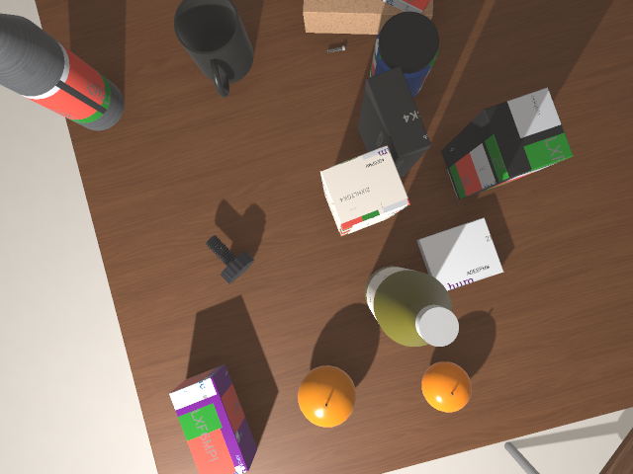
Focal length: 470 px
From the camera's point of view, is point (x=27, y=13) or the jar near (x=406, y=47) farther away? point (x=27, y=13)
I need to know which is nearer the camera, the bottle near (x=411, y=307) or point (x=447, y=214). the bottle near (x=411, y=307)
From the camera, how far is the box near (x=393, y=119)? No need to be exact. 0.47m
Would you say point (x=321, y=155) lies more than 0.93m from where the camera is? nope
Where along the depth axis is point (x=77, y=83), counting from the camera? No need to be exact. 0.56m
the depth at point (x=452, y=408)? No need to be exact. 0.60m
